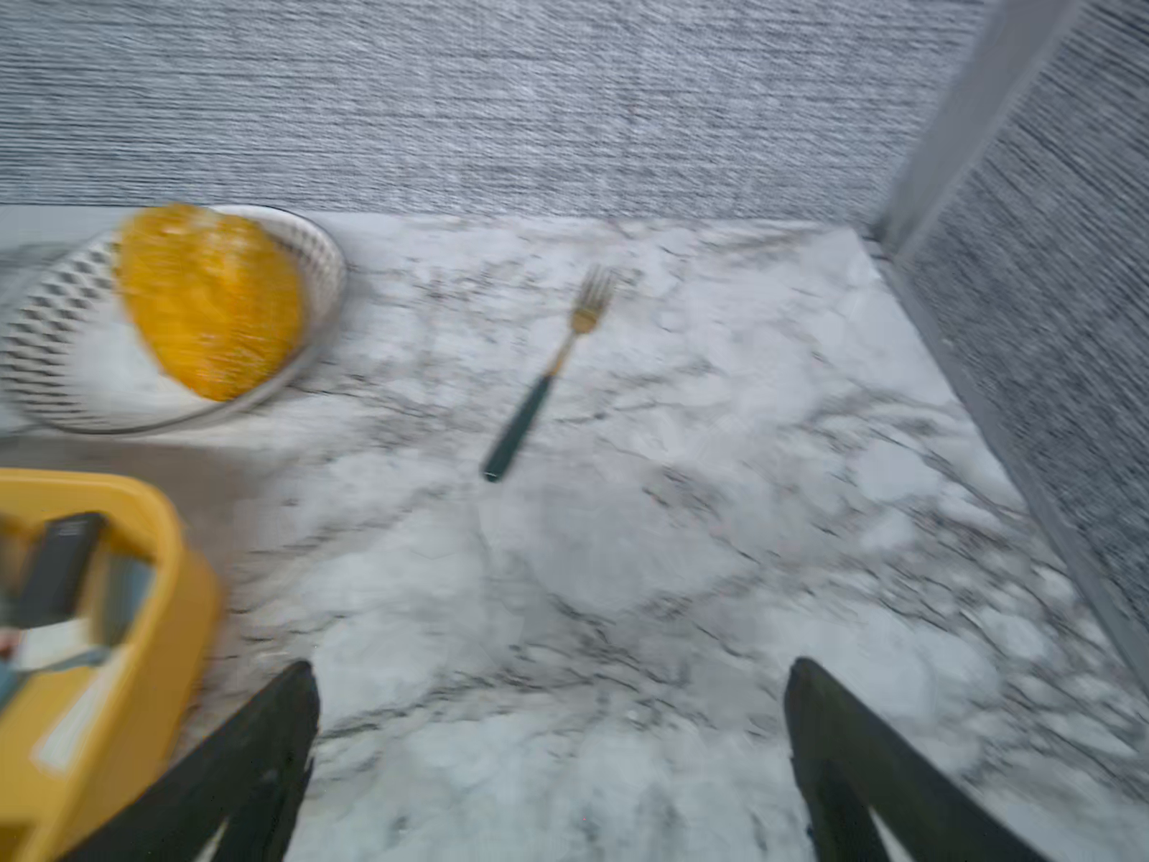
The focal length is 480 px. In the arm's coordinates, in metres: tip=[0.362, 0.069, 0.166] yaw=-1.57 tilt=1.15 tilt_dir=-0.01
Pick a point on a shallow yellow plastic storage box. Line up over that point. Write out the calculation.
Shallow yellow plastic storage box: pixel (7, 809)
Where the gripper would land: (544, 776)
Gap right in the image ≈ -0.221 m
Gap up in the image ≈ -0.014 m
Image right, in the arm's axes = (cos(yaw), sin(yaw)) = (cos(-1.57), sin(-1.57)) = (0.001, -1.000)
Image up, in the arm's axes = (-sin(yaw), cos(yaw)) = (1.000, 0.001)
Move = gap right × image right + gap up × image up = -0.221 × (0.001, -1.000) + (-0.014) × (1.000, 0.001) = (-0.014, 0.221) m
Goal = tip + move = (0.362, 0.069) + (-0.014, 0.221) = (0.348, 0.290) m
Distance to move = √((-0.014)² + 0.221²) = 0.221 m
Lined up before moving (within 0.02 m)? 0.221 ≥ 0.02, so no
